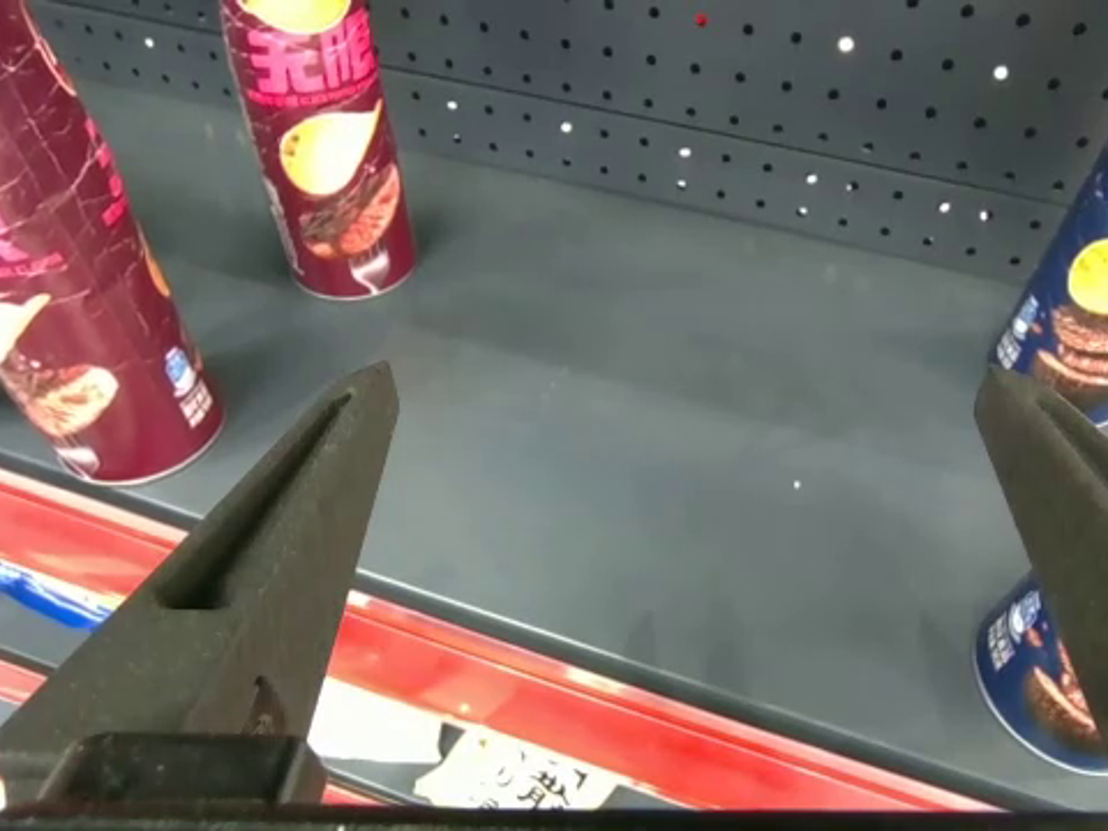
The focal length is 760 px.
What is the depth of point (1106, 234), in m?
0.298
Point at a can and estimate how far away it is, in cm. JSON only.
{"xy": [301, 49], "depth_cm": 29.5}
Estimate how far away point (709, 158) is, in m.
0.437
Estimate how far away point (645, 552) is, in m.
0.298
